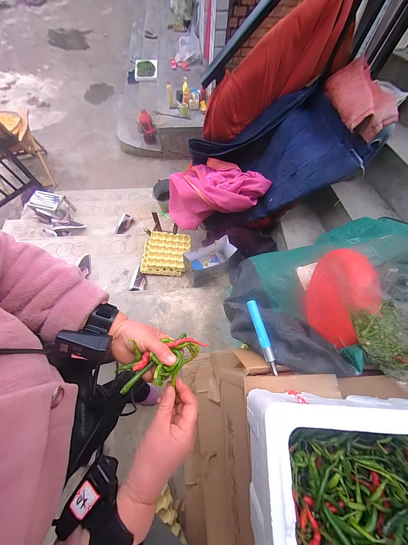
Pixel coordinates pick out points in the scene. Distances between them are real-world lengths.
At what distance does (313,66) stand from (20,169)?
267.1cm

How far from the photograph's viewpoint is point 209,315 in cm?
119.2

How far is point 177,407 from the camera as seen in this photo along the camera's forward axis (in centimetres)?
30.8

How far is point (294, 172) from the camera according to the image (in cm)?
109.3

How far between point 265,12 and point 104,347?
1410 mm

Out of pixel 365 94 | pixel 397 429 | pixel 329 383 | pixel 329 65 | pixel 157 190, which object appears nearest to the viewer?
pixel 397 429

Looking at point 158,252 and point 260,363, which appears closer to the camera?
point 260,363

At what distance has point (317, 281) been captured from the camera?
665 millimetres

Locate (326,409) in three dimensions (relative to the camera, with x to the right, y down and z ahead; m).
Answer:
(0.171, 0.191, 0.265)

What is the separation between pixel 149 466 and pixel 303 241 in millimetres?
1290

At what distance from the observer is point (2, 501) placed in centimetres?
13.9

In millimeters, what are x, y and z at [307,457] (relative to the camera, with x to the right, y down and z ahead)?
(168, 300, 309)

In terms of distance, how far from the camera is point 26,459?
16.1cm

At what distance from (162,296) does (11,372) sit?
1043 millimetres

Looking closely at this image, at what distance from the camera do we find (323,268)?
0.645 meters

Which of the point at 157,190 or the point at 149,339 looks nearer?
the point at 149,339

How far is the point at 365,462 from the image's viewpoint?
12.00 inches

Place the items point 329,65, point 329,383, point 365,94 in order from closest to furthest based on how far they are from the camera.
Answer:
point 329,383 → point 365,94 → point 329,65

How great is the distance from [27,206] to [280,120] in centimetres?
221.4

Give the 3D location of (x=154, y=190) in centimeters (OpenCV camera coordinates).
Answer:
(-50.5, -82.4, 192.5)

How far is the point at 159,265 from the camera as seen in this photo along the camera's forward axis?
1.377 m

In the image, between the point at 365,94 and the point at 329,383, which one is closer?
the point at 329,383

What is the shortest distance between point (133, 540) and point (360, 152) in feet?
4.613
